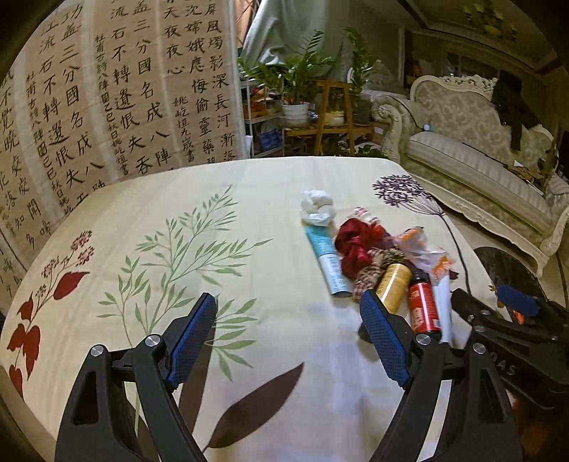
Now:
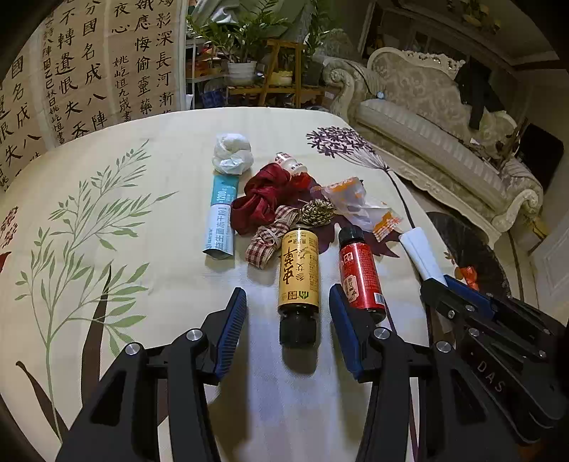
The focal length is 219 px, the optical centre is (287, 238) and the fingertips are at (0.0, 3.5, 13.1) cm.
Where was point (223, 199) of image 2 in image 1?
[327, 250]
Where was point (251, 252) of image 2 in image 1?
[356, 293]
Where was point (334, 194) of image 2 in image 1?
[402, 243]
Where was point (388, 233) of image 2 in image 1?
[444, 273]
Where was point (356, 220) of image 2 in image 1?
[419, 263]
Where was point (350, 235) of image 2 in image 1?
[415, 276]
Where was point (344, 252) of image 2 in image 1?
[412, 290]
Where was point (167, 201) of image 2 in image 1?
[265, 246]
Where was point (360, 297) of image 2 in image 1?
[424, 323]
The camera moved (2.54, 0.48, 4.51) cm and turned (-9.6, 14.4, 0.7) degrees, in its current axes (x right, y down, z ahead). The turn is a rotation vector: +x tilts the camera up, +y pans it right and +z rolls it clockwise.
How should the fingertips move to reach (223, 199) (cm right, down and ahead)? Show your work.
Match in image 1: (327, 250)
Lens distortion: too large to triangulate
Depth by eye ≈ 16.7 cm
Right of the camera ≈ -5.0 cm
Down from the camera ≈ -3.1 cm
Offset = (right, down, depth) − fingertips = (-5.0, -3.1, 16.7) − (0.0, 3.5, 13.1) = (-5.0, -6.6, 3.6) cm
If I closed now, would that point be between the fingertips? no
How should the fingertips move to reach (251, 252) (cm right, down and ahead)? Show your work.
Match in image 1: (356, 293)
Lens distortion: too large to triangulate
Depth by eye ≈ 13.4 cm
Right of the camera = (x − centre x) × depth ÷ focal length = (251 − 287) × 13.4 ÷ 219 = -2.2 cm
Down from the camera = (y − centre y) × depth ÷ focal length = (252 − 238) × 13.4 ÷ 219 = 0.9 cm
Offset = (right, down, depth) − fingertips = (-2.2, 0.9, 13.4) − (0.0, 3.5, 13.1) = (-2.2, -2.6, 0.3) cm
If I closed now, would that point be between the fingertips? no
